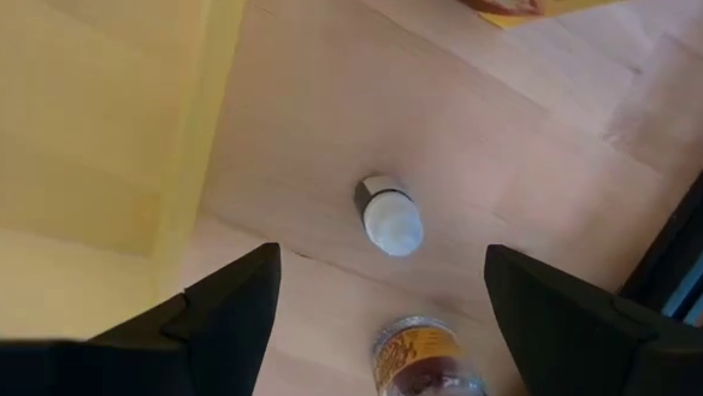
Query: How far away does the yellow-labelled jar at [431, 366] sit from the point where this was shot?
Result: 0.145 meters
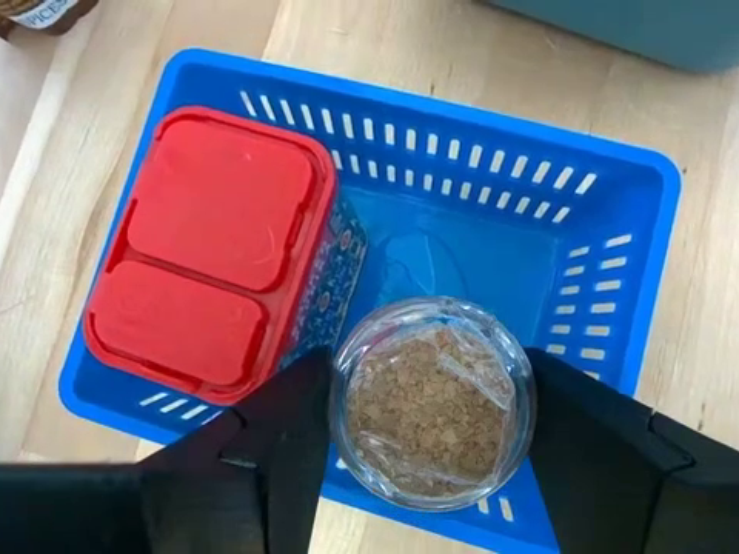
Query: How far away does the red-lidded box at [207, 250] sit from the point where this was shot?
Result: 0.113 meters
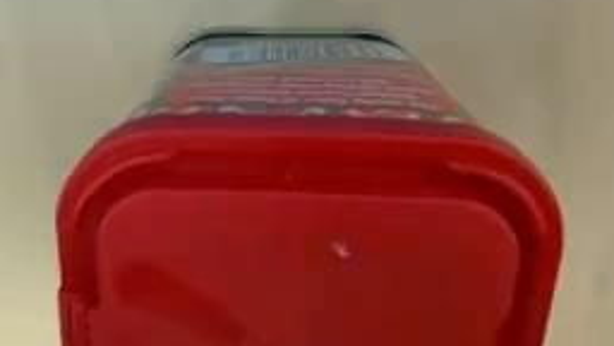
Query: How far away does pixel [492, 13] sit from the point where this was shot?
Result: 0.147 meters
